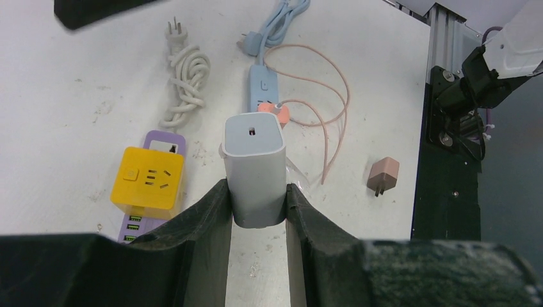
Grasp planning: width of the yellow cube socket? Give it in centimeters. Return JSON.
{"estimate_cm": 6.2}
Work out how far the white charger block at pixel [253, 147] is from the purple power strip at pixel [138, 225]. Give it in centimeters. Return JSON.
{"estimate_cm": 24.9}
